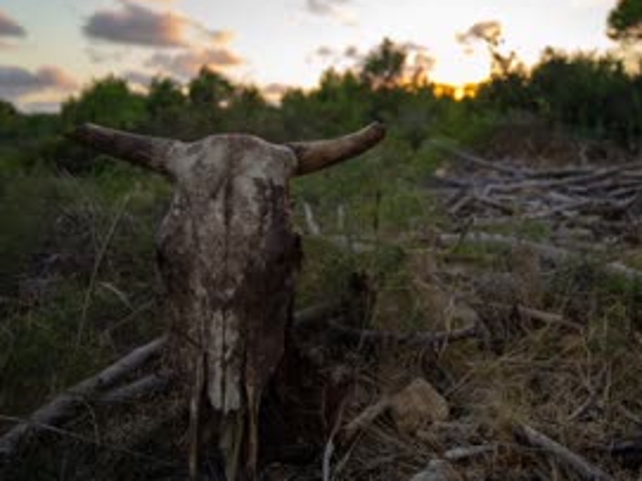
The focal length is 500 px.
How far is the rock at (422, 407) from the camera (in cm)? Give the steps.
Endpoints: (397, 426), (438, 391)
Physical size ≈ 28.8 cm
Size in the image = sqrt((438 - 397)^2 + (426 - 391)^2) = 54 px
Depth = focal length * physical size / size in the image = 500 * 28.8 / 54 = 266.7 cm
